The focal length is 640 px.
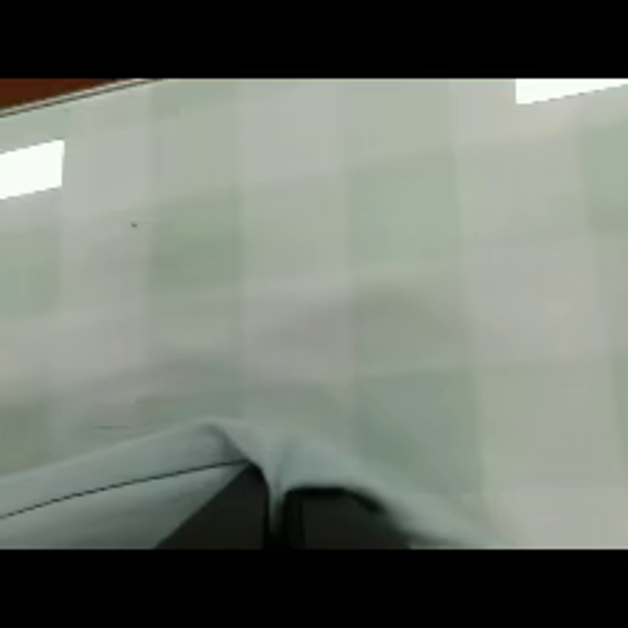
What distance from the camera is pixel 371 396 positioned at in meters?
0.216

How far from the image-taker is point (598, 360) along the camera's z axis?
19.9 cm

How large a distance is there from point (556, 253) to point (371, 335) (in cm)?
6.5

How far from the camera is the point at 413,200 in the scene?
226 mm

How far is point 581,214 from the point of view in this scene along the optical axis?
209 mm

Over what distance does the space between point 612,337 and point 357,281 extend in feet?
0.270

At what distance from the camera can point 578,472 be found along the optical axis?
0.637 ft

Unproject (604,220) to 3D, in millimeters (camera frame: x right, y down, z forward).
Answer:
(106, -41, 207)

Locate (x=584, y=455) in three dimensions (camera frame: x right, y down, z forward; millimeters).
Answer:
(94, 32, 195)

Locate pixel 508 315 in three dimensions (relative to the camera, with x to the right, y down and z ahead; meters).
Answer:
(0.077, -0.011, 0.209)

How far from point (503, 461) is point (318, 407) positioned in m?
0.061

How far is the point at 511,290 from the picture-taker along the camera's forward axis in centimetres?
21.1

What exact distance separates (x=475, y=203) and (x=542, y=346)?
2.13 inches

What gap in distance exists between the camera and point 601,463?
19.3 centimetres

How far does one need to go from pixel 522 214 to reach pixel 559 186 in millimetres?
14

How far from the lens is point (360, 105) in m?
0.239

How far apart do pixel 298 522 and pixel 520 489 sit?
0.081 m

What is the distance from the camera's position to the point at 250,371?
23.0 cm
